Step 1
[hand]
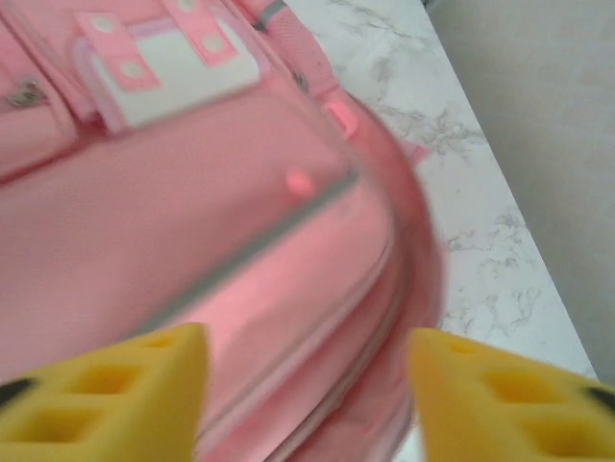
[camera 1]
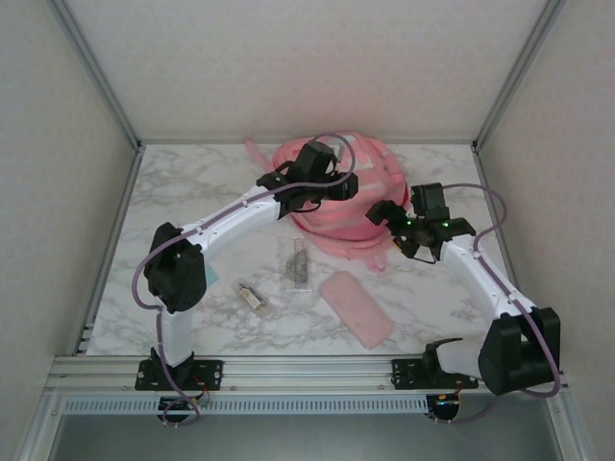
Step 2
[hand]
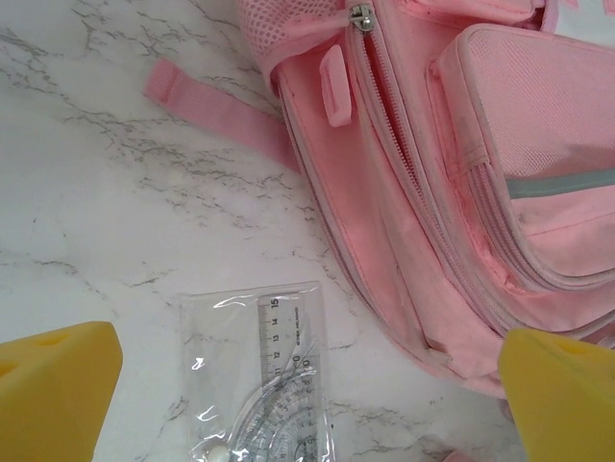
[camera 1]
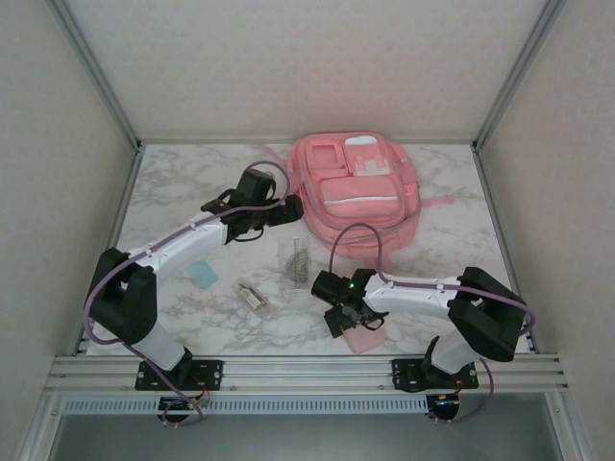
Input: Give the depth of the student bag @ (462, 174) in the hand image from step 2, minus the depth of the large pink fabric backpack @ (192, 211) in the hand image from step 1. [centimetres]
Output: -4 cm
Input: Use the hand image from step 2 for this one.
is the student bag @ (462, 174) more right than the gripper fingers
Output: yes
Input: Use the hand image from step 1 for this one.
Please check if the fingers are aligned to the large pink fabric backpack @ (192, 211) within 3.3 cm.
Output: no
